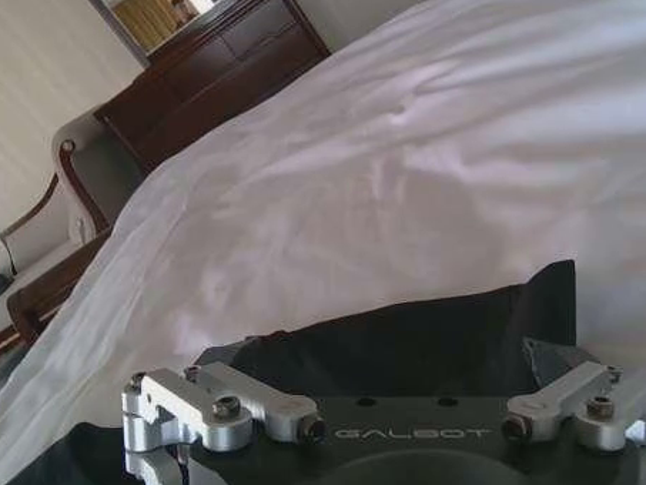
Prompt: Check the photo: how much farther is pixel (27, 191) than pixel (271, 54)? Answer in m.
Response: 0.75

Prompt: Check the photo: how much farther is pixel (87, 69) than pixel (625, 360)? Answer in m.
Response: 2.98

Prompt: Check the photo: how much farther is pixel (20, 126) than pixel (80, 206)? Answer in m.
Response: 0.56

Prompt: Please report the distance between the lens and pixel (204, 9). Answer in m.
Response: 3.07

